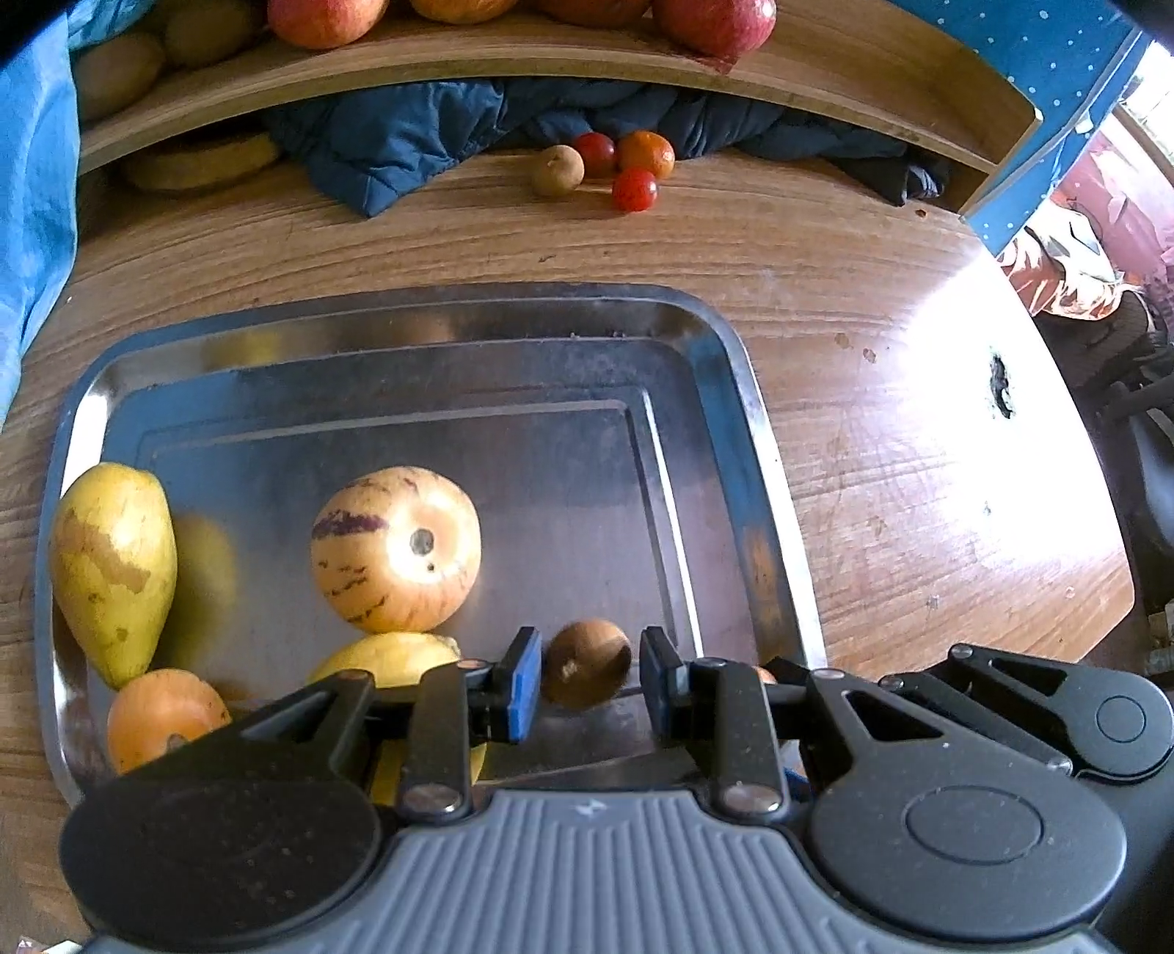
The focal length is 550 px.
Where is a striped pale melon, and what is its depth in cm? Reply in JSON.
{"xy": [397, 547], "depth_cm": 13.9}
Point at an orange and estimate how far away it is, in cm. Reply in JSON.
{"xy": [162, 712], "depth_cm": 11.1}
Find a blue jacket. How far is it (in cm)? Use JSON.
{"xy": [412, 140], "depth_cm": 21.6}
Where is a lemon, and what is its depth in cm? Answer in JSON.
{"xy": [389, 657], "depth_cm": 12.7}
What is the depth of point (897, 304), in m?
0.28
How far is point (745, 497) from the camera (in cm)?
20.4
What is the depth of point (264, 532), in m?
0.17
